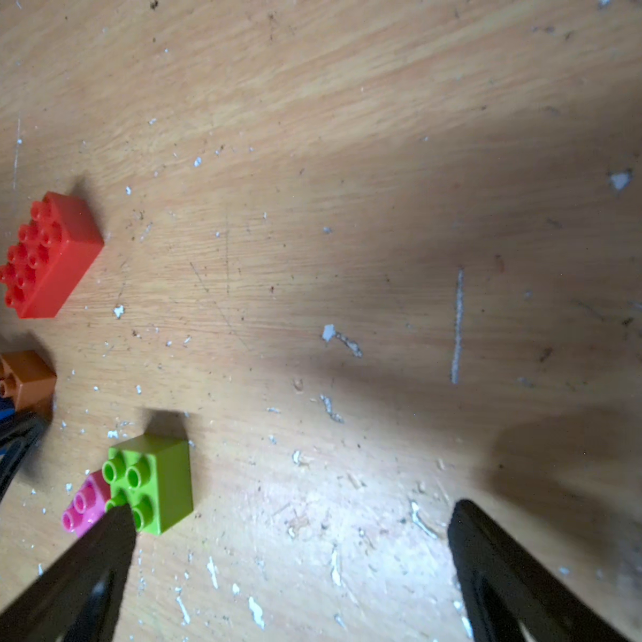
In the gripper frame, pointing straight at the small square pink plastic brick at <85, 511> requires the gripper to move down.
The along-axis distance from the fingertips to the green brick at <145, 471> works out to 4.4 cm.
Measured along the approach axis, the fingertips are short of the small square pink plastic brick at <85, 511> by 4.8 cm.
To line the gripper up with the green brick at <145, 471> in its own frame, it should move 5.7 cm left and 3.2 cm down.
